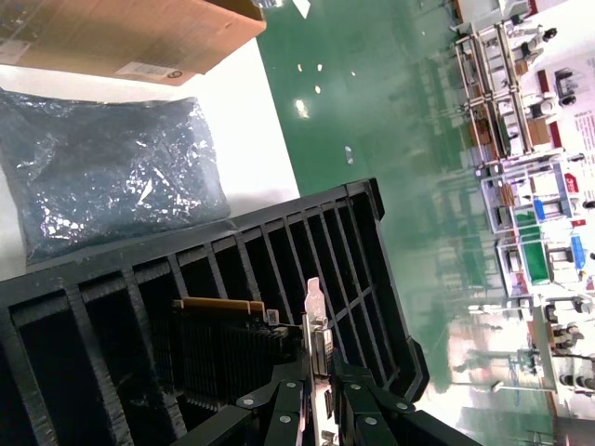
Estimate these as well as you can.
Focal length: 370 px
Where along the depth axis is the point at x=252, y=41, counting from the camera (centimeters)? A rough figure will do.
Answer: 66
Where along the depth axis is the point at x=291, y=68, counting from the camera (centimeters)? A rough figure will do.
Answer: 209
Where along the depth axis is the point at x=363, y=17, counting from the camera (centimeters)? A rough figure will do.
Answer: 316
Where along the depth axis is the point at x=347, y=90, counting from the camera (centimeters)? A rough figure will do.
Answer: 263
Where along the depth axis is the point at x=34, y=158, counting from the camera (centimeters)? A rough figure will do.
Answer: 33
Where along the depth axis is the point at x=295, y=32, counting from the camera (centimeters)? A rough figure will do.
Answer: 220
